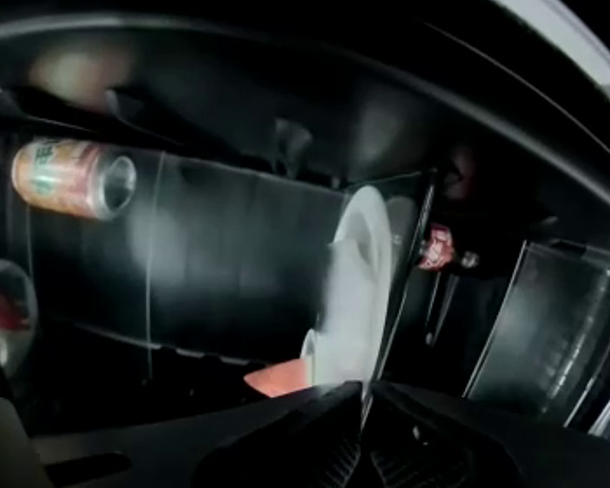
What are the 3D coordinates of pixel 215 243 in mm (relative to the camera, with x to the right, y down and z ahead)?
(-109, -1, 324)

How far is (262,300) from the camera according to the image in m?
0.342

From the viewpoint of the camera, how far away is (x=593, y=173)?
0.046m

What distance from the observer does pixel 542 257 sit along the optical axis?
0.219 m

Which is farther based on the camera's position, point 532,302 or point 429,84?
point 532,302

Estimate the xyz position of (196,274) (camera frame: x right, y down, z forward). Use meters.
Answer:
(-0.137, 0.037, 0.331)

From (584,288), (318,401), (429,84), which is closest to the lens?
(429,84)

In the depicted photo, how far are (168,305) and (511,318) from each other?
427 millimetres

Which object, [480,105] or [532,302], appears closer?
[480,105]

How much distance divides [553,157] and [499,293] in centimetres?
26.1

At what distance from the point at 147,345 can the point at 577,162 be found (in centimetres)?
45.2

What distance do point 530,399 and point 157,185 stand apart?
58.2 centimetres

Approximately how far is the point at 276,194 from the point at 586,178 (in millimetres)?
293

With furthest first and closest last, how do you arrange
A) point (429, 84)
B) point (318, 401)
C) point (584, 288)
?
point (584, 288) → point (318, 401) → point (429, 84)

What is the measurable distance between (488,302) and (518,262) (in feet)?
0.194

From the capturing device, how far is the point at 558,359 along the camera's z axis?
251 mm

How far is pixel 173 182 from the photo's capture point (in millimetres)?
306

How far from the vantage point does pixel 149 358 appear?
1.115 ft

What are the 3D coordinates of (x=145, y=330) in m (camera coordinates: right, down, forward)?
(-0.225, 0.116, 0.346)

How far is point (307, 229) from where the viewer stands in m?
0.324

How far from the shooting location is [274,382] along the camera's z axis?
0.217m

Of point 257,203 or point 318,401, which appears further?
point 257,203

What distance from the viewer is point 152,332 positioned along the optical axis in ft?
1.144
